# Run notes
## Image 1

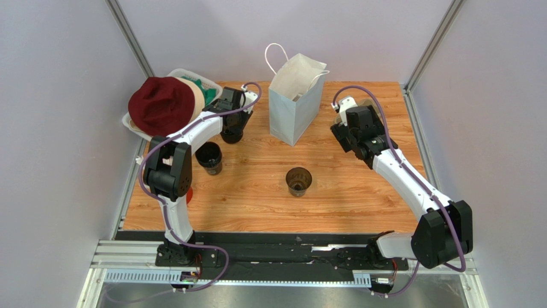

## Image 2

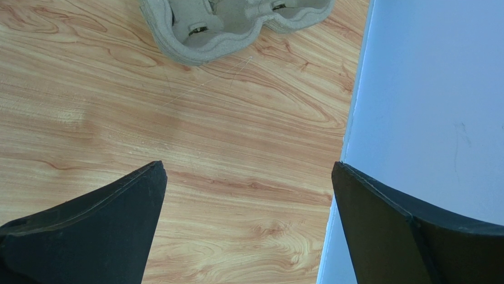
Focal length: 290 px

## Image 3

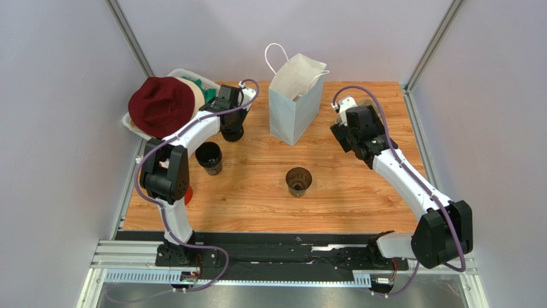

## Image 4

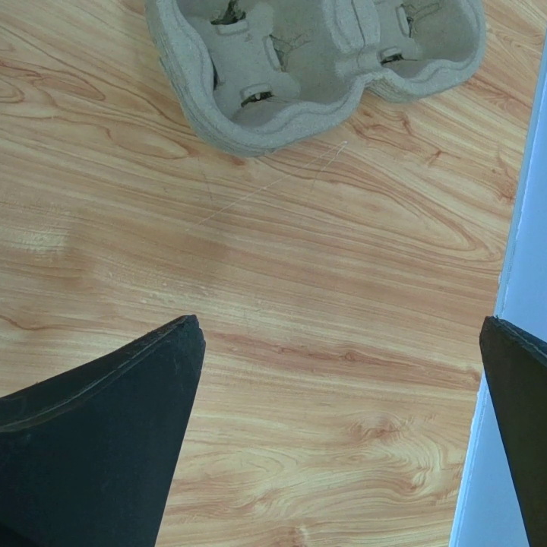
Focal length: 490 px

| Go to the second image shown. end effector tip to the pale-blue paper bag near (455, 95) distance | 377mm. |
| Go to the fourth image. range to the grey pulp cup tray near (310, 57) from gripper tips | 197mm. |
